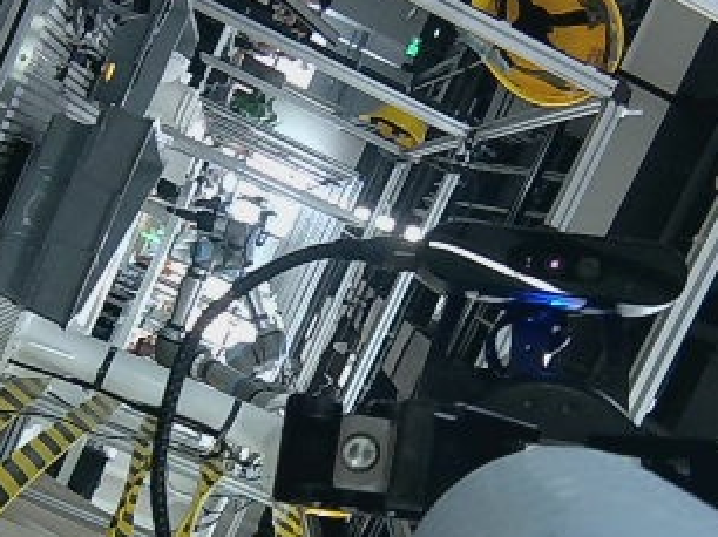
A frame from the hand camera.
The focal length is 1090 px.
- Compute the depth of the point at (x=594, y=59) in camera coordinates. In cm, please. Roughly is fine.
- 194cm.
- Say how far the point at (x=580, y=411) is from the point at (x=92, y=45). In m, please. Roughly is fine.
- 1.95m.
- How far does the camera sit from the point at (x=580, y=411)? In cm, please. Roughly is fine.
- 32cm.
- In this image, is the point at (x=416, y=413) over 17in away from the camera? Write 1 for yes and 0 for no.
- 0
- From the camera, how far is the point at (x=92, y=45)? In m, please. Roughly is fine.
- 2.13m.
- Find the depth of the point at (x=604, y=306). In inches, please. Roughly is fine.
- 14in.
